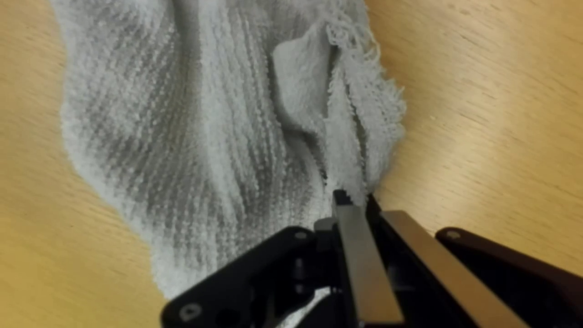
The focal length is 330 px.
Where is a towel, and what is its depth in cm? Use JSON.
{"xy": [233, 107], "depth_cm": 15.5}
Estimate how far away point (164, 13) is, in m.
0.16
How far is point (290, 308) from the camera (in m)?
0.11
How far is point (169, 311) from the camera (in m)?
0.08
